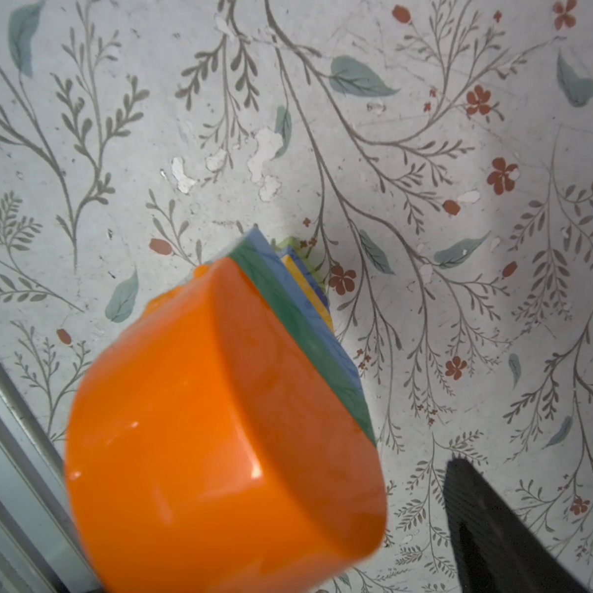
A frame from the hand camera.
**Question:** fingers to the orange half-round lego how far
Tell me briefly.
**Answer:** It measures 5.7 cm.

